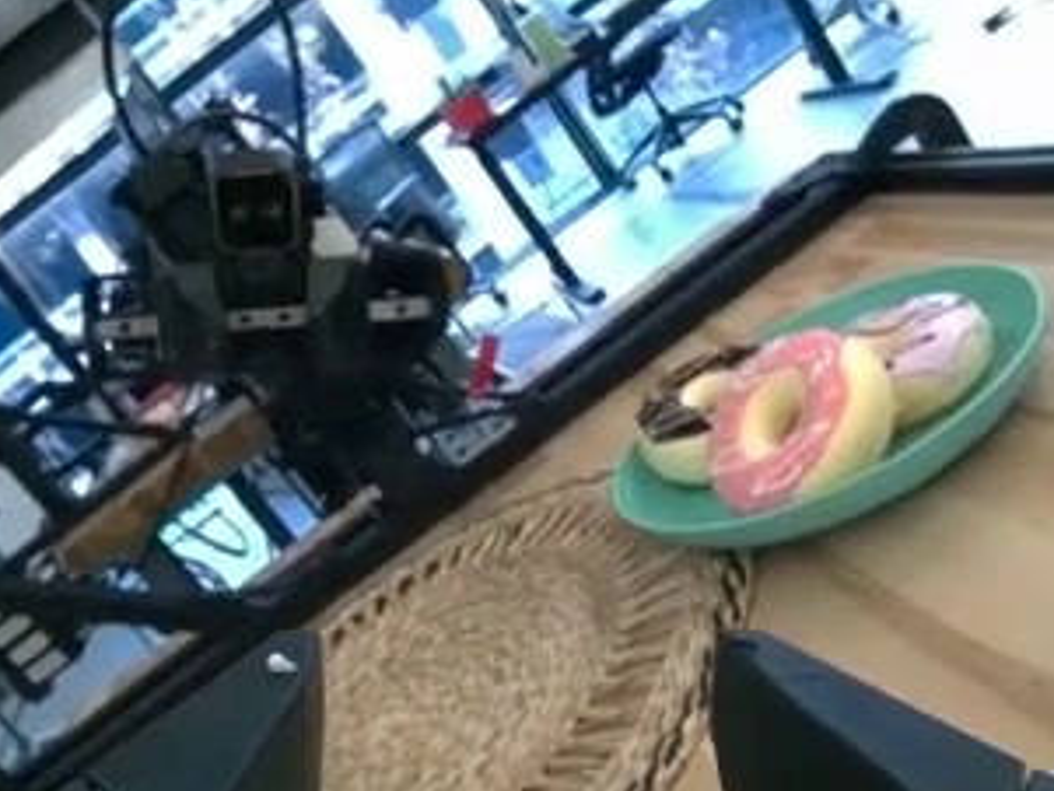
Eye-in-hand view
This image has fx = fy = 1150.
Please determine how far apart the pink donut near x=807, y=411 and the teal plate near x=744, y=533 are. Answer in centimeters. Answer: 5.7 cm
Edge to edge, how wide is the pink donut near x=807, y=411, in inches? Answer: 3.0 in
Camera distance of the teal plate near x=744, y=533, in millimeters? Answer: 457 mm
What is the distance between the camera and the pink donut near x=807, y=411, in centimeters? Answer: 46.2 cm
